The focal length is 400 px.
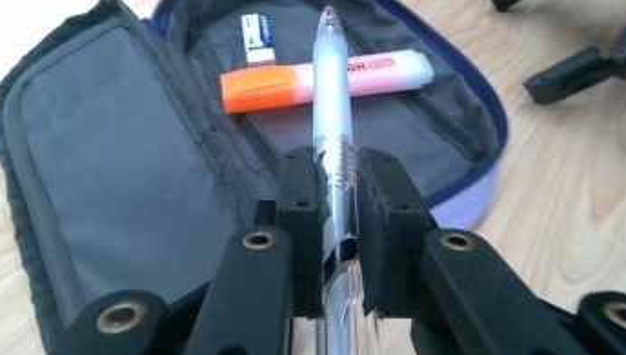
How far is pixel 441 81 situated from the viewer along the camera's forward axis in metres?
0.236

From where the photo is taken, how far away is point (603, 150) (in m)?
0.233

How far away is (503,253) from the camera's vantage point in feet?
0.647

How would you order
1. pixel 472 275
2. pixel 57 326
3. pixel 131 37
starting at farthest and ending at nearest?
1. pixel 131 37
2. pixel 57 326
3. pixel 472 275

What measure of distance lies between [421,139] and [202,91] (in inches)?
5.26

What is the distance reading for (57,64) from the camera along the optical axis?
22.3cm

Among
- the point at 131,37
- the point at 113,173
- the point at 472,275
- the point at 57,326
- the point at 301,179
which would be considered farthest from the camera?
the point at 131,37

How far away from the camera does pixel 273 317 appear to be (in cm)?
5.6

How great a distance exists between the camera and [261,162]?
0.214m

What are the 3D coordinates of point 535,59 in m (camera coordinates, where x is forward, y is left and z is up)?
(0.275, -0.155, 0.082)

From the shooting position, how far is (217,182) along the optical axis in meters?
0.176

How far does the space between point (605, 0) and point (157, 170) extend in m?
0.355

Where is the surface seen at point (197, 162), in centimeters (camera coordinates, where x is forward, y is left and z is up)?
(18.3, 5.3, 0.7)

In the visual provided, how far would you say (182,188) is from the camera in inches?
7.05

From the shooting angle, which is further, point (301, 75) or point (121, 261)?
point (301, 75)

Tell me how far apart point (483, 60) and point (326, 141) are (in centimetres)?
21.0

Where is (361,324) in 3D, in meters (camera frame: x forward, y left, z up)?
(0.087, -0.011, -0.033)

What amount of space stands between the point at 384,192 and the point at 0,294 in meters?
0.197

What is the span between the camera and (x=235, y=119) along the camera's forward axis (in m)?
0.231

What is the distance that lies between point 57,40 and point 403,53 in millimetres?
204

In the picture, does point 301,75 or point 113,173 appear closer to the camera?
point 113,173

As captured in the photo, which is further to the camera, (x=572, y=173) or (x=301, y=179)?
(x=572, y=173)

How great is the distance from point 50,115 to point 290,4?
168 mm
